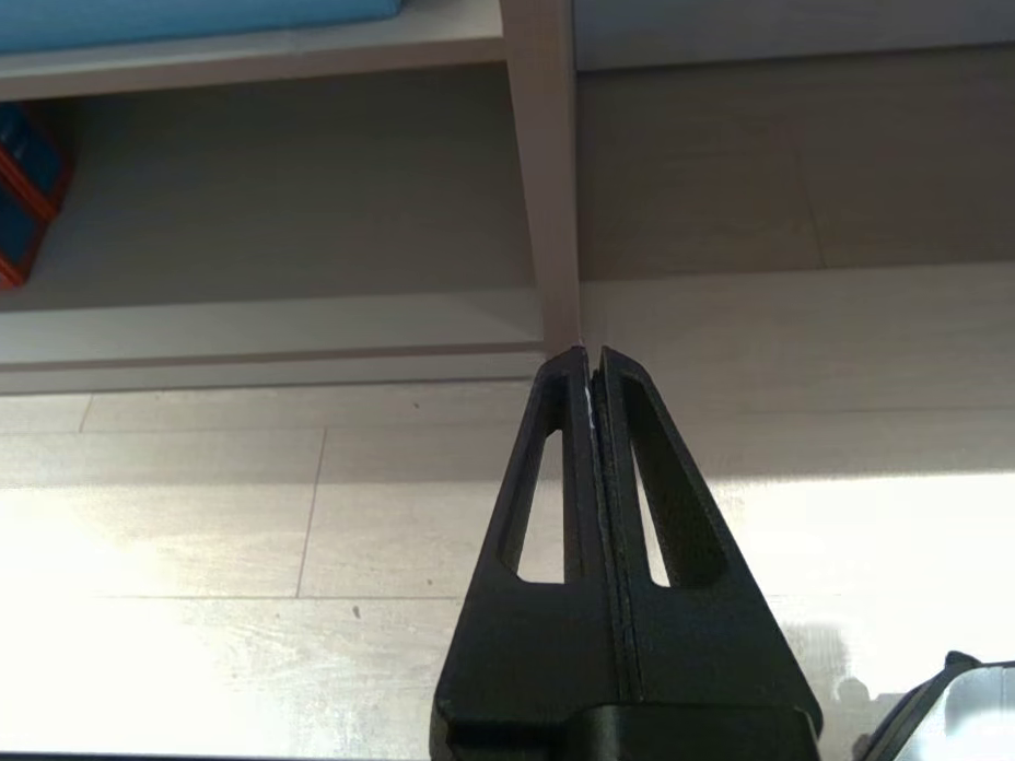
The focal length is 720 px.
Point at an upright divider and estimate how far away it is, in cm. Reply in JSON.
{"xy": [548, 220], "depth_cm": 59.9}
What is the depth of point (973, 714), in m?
0.406
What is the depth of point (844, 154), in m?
0.932
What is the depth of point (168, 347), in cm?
79.7
